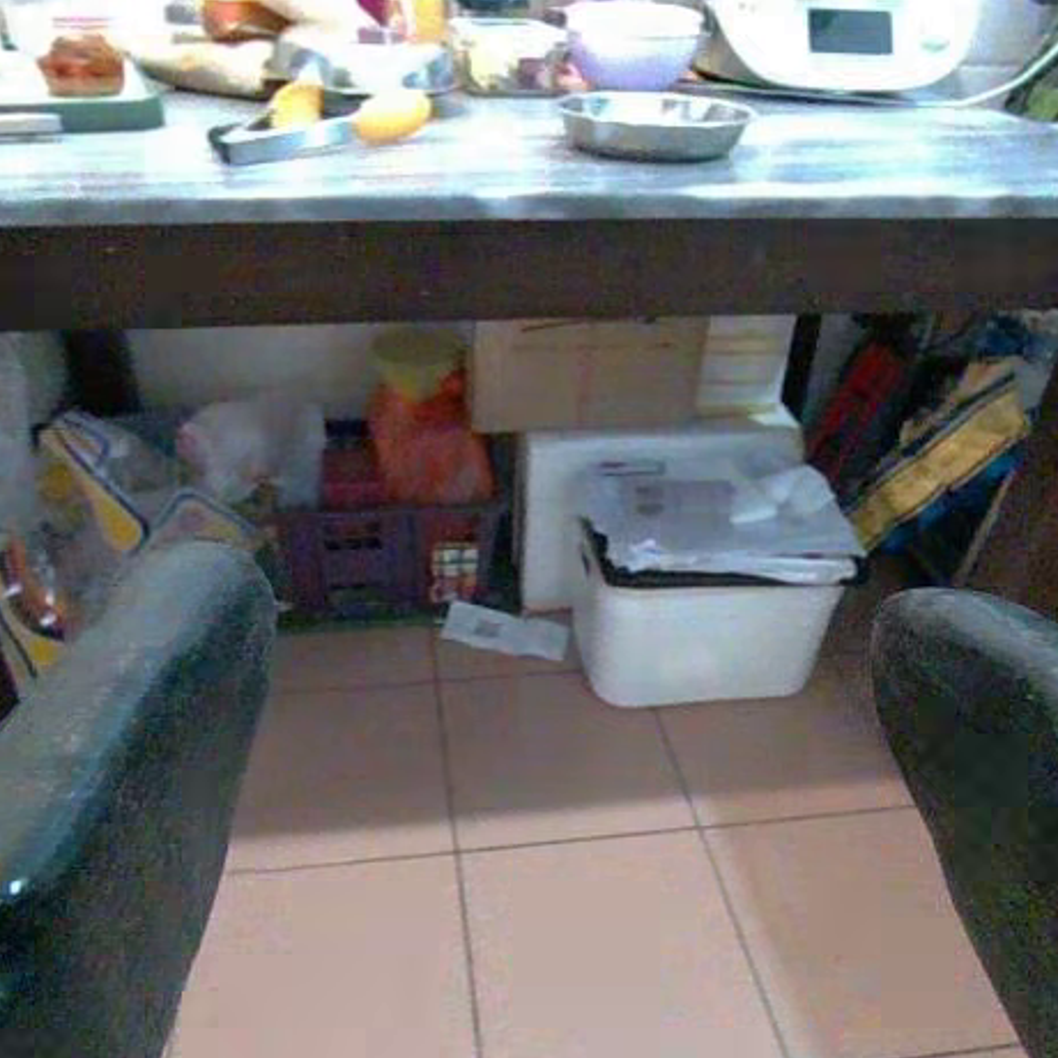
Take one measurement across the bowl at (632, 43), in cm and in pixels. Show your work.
Physical size ≈ 12.9 cm
Endpoints: (571, 43), (698, 43)
Size in pixels = 698 − 571 = 127 px
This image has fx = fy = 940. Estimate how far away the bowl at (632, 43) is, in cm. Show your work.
Distance from the camera = focal length × physical size / size in pixels = 940 × 12.9 / 127 = 95.5 cm
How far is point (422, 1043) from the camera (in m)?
0.88
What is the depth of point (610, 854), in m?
1.06
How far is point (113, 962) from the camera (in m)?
0.06
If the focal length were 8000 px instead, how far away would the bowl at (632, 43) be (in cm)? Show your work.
Distance from the camera = focal length × physical size / size in pixels = 8000 × 12.9 / 127 = 812.6 cm
